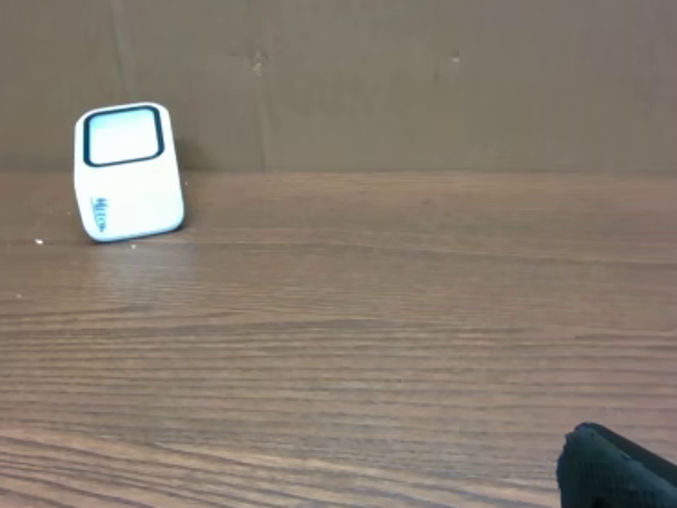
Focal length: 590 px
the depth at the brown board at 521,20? 534 millimeters.
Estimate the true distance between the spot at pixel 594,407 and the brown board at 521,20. 353 millimeters.
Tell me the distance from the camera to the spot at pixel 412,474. 298 millimeters.
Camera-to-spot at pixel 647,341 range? 380 millimeters.
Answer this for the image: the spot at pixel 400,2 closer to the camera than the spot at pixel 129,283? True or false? False.
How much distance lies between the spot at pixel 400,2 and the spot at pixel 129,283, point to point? 347 millimeters.
